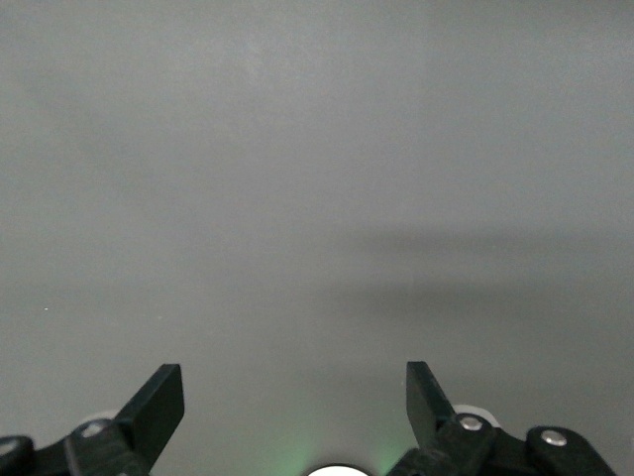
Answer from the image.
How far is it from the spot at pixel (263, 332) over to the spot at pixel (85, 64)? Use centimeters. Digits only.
44.1
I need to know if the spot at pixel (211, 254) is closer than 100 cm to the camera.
yes
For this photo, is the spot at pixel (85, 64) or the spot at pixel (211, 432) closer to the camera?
spot at pixel (85, 64)
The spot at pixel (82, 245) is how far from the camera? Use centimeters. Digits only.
57.1
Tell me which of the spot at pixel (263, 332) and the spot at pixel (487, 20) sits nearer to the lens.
spot at pixel (487, 20)
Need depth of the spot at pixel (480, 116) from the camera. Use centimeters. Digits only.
47.9
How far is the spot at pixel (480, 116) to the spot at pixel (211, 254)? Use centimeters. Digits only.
40.8
